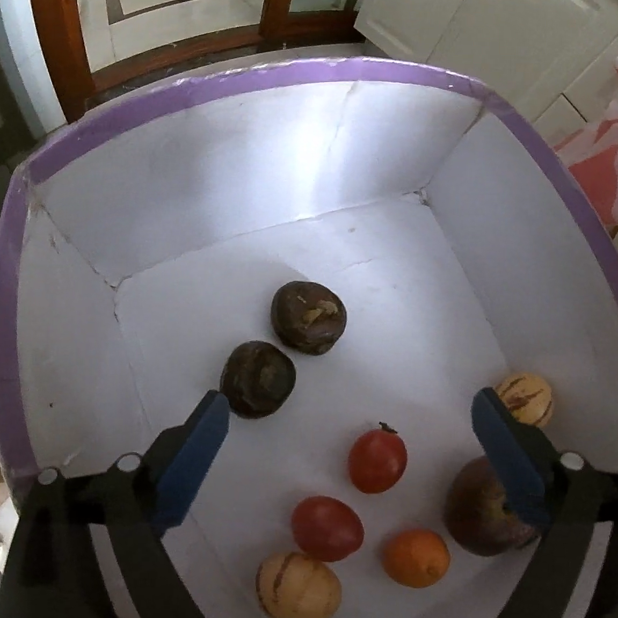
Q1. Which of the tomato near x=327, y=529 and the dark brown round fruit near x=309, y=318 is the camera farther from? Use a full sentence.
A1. As for the tomato near x=327, y=529 and the dark brown round fruit near x=309, y=318, the farther away is the dark brown round fruit.

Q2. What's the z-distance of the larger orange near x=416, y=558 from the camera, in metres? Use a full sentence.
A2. The larger orange near x=416, y=558 appears at a camera distance of 0.138 m.

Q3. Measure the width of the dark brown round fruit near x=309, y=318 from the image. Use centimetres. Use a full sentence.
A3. In reality, the dark brown round fruit near x=309, y=318 is 4.2 cm wide.

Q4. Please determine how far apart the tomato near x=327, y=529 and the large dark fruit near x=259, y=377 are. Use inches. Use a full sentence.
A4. In the real scene, the tomato near x=327, y=529 and the large dark fruit near x=259, y=377 are separated by 3.3 in, point to point.

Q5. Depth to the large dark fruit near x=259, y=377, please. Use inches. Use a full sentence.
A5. The distance between the lens and the large dark fruit near x=259, y=377 is 6.0 in.

